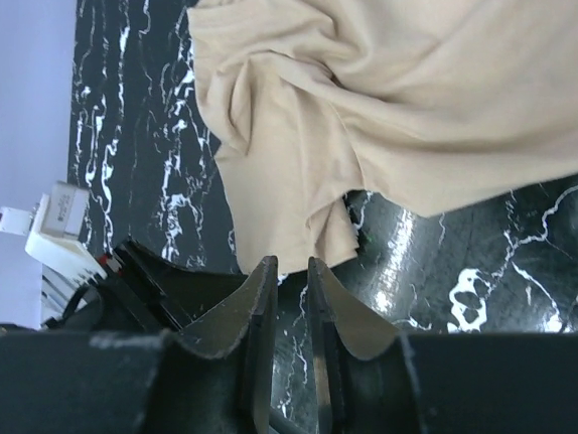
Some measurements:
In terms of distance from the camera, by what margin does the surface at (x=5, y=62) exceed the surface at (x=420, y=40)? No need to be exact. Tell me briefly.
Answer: My estimate is 250 millimetres.
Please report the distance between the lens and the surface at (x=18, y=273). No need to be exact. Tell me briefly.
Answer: Around 616 millimetres.
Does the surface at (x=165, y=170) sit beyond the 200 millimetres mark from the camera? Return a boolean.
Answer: True
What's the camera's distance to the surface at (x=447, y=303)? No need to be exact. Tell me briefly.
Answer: 264 millimetres, roughly.
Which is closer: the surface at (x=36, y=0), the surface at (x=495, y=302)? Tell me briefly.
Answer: The surface at (x=495, y=302) is nearer.
